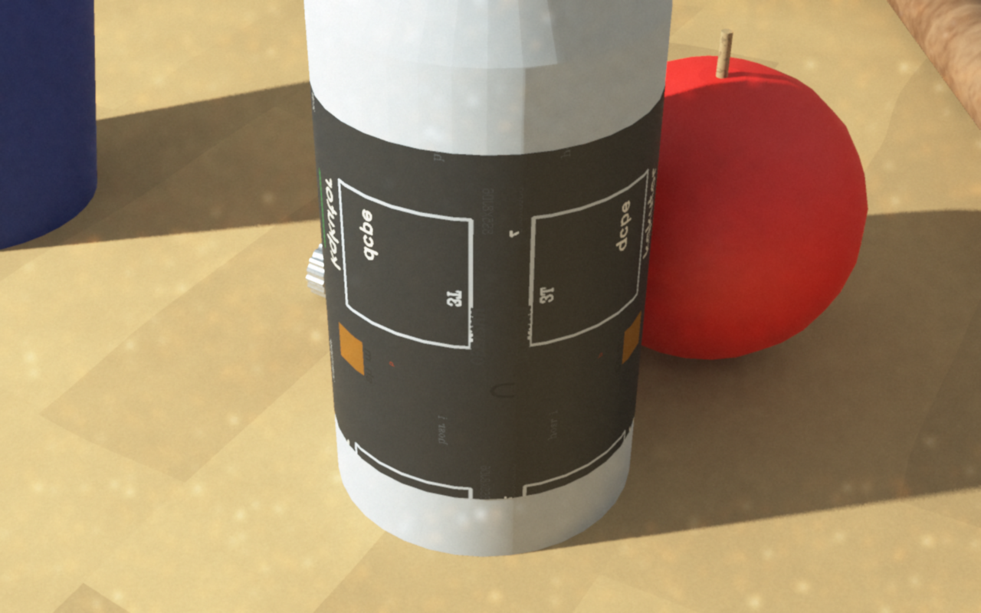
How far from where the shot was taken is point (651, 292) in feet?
0.91

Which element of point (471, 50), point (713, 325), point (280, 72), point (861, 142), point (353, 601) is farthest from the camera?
point (280, 72)

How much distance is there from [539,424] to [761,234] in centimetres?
6.5

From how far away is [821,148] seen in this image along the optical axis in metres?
0.27

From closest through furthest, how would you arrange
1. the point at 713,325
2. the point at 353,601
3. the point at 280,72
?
the point at 353,601
the point at 713,325
the point at 280,72

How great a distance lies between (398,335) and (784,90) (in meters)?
0.11

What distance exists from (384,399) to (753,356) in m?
0.10

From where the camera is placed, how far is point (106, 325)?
12.44 inches

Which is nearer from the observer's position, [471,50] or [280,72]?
[471,50]

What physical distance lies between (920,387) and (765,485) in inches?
2.06

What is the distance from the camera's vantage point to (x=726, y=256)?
0.27 metres

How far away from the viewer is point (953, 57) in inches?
15.96

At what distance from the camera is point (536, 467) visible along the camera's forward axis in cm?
24.4

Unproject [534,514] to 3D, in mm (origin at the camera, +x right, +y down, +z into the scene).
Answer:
(8, 39, 251)

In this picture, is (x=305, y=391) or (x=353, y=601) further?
(x=305, y=391)

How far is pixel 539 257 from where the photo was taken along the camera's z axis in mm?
217

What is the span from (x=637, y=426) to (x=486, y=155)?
0.332 feet

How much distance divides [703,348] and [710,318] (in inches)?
0.46

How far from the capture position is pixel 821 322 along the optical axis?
319mm

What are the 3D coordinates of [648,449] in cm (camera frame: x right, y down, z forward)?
(3.4, 3.0, 28.1)

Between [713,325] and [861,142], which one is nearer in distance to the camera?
[713,325]

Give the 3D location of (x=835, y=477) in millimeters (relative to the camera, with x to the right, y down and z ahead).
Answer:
(71, 35, 275)

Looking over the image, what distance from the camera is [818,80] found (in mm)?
430
